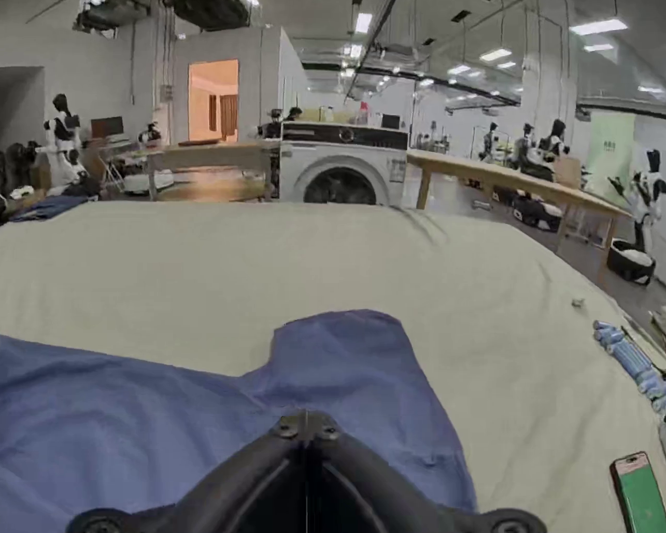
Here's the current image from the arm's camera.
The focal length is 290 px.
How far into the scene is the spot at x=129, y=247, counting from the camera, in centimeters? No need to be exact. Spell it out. fifty-four centimetres
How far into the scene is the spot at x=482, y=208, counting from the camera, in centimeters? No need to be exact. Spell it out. four hundred fourteen centimetres
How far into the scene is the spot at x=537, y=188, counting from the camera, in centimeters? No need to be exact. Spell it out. one hundred twenty-eight centimetres
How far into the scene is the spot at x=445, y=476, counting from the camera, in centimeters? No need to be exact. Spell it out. nineteen centimetres
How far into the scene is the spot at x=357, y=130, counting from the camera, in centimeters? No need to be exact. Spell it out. one hundred twenty-three centimetres
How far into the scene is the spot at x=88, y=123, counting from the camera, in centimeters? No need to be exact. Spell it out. three hundred fifty-five centimetres
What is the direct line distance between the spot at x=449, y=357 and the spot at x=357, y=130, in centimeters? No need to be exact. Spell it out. one hundred fifteen centimetres
